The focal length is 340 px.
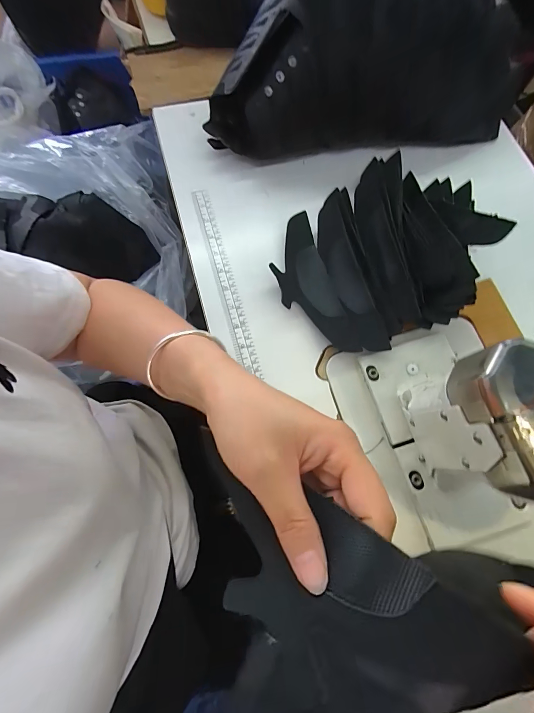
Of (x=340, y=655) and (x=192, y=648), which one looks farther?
(x=192, y=648)

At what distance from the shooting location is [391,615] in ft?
0.482

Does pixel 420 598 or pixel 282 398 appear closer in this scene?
pixel 420 598

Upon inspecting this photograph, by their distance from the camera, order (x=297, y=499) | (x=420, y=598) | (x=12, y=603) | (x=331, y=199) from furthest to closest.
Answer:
(x=331, y=199)
(x=12, y=603)
(x=297, y=499)
(x=420, y=598)

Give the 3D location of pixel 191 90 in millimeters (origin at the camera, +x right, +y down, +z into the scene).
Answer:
(-119, -425, 521)

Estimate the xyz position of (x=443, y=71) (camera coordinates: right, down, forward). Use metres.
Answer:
(0.218, -0.351, 0.386)

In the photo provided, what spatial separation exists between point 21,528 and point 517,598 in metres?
0.260

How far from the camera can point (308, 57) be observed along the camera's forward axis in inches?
13.82

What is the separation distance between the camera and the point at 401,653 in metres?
0.142

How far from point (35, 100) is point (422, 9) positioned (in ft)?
3.093

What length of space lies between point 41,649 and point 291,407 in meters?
0.187

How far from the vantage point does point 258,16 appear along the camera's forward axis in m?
0.351

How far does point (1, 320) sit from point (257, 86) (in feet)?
1.131

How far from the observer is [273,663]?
16.3 centimetres

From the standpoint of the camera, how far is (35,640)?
198 millimetres

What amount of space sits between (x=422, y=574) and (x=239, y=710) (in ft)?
0.320

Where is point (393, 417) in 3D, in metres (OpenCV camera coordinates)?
(0.133, 0.063, 0.352)

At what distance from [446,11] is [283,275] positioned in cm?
32.8

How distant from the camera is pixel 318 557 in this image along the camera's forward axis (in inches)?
6.59

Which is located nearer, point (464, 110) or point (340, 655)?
point (340, 655)

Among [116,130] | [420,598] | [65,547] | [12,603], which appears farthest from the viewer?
[116,130]

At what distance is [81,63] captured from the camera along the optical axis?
850 mm

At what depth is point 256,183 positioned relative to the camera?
440 mm
